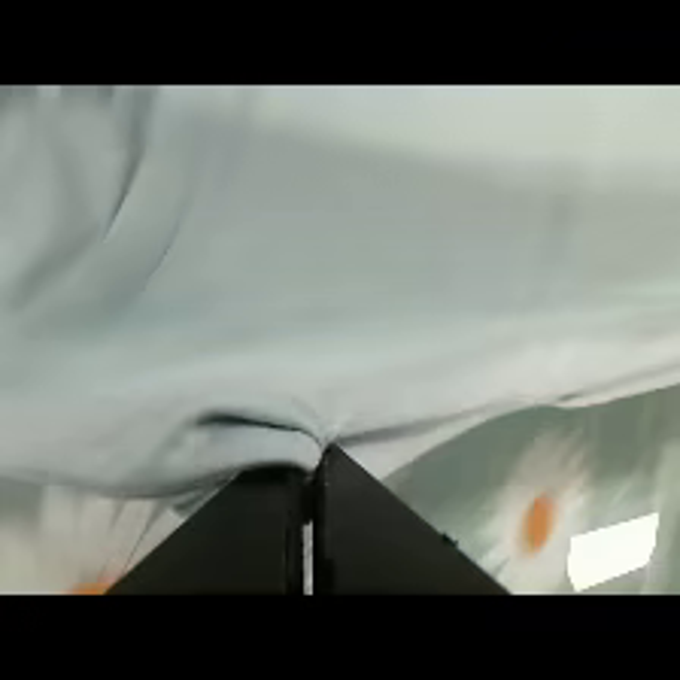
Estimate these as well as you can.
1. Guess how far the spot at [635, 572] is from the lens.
591mm
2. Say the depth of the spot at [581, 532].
536mm
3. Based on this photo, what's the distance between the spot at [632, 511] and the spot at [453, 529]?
213mm
